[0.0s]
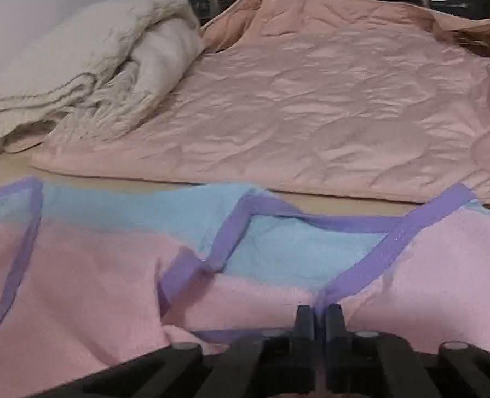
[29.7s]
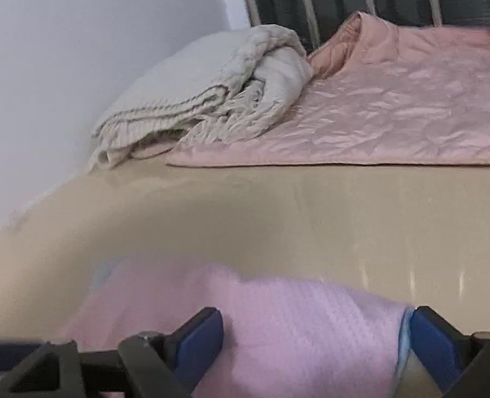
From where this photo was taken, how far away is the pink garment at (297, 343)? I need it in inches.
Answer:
5.1in
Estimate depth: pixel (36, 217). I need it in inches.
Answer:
19.9in
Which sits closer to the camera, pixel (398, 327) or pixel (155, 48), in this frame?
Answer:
pixel (398, 327)
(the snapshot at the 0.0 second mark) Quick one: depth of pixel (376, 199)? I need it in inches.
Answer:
9.4in
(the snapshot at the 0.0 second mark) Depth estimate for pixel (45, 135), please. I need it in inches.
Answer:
18.5in
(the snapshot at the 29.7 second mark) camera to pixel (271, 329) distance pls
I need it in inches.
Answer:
5.4in
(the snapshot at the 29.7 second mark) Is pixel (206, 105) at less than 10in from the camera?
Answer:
no
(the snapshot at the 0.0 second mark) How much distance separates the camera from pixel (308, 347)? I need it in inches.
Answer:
3.7in
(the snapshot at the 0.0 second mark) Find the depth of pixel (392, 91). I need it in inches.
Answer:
14.6in
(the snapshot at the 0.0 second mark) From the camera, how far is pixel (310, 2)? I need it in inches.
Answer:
26.3in
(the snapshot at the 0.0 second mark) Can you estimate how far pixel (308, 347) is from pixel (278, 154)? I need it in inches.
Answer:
8.4in
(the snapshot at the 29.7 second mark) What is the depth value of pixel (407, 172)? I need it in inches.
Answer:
11.5in
